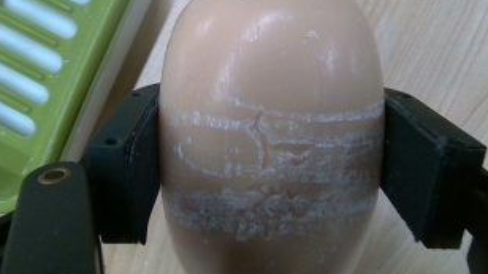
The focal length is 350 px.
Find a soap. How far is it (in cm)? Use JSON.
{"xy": [271, 92], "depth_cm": 6.4}
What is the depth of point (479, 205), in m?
0.063
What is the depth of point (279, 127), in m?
0.065
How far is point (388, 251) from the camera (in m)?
0.174
